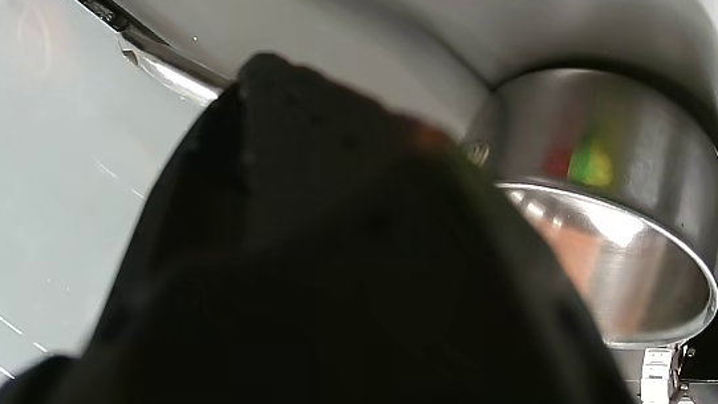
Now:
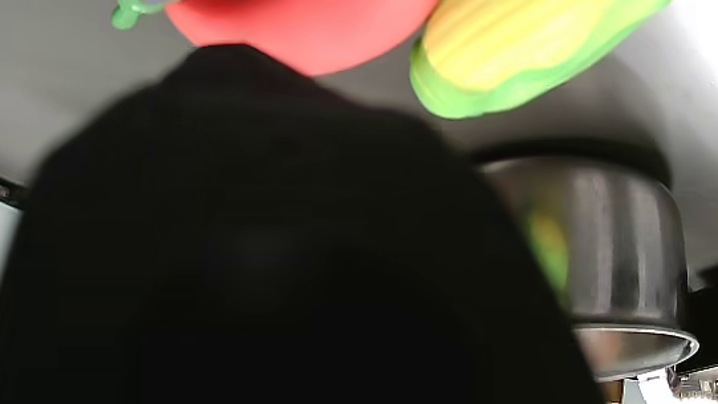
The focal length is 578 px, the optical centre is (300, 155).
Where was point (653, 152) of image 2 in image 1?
[711, 110]
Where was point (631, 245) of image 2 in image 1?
[678, 168]
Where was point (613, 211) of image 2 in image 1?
[669, 136]
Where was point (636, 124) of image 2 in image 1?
[701, 71]
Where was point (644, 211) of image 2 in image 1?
[694, 151]
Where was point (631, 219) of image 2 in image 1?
[682, 149]
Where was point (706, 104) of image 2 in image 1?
out of view
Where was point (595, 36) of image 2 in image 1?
out of view
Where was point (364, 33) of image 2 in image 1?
out of view
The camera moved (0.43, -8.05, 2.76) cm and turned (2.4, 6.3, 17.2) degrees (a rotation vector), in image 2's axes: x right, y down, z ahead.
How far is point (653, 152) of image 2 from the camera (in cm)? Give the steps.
Match in image 1: (711, 110)
Lens distortion: too large to triangulate
Depth ≈ 26.6 cm
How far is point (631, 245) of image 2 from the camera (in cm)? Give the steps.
Match in image 1: (678, 168)
Lens distortion: too large to triangulate
Depth ≈ 23.7 cm
